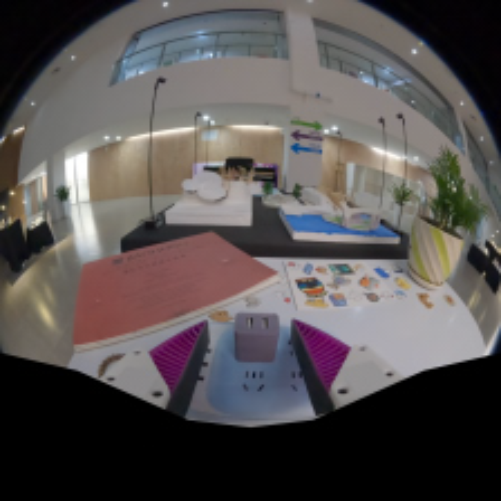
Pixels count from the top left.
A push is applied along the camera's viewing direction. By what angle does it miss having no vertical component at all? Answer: 27 deg
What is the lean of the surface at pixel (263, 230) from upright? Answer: 88 deg
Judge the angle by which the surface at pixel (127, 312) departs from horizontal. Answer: 3 deg
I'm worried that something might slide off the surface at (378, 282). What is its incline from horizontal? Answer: 2 deg
